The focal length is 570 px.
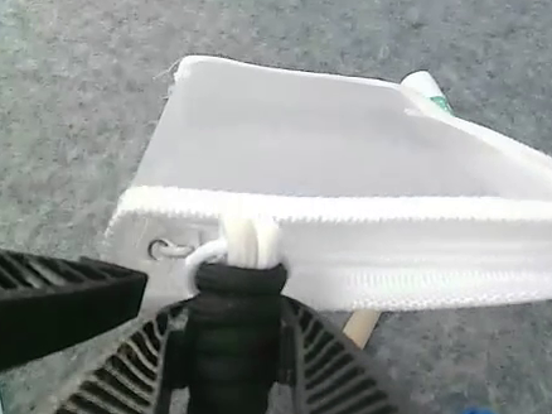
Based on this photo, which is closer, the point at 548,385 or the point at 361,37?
the point at 548,385

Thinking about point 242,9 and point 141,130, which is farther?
point 242,9

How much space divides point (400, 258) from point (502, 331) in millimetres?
131

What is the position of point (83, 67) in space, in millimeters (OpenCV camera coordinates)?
(-127, -92, 374)

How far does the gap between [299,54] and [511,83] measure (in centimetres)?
13.5

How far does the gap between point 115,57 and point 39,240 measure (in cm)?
15.5

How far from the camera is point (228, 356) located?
0.374 ft

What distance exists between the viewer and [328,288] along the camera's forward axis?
0.138m

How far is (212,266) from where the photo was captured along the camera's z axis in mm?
117

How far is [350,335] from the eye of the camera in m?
0.240

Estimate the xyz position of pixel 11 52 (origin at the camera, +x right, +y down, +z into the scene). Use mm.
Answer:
(-180, -105, 385)

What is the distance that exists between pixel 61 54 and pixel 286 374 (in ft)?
1.093

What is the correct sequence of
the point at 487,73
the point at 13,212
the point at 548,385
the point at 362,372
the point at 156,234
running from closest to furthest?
1. the point at 362,372
2. the point at 156,234
3. the point at 548,385
4. the point at 13,212
5. the point at 487,73

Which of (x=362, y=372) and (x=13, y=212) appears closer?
(x=362, y=372)

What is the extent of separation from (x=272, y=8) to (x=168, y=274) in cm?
32.1

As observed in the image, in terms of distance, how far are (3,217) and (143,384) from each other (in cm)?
22.3

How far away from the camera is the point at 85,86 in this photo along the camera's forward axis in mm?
362

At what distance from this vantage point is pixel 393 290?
0.456ft

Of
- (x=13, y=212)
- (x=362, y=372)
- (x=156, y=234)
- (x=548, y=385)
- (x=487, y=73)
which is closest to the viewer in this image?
(x=362, y=372)

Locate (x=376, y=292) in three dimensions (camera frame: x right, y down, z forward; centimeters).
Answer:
(2.4, 2.1, 13.9)

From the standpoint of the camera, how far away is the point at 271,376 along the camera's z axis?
11.9 cm

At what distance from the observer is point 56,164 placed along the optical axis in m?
0.312

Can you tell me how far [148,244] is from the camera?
5.02 inches
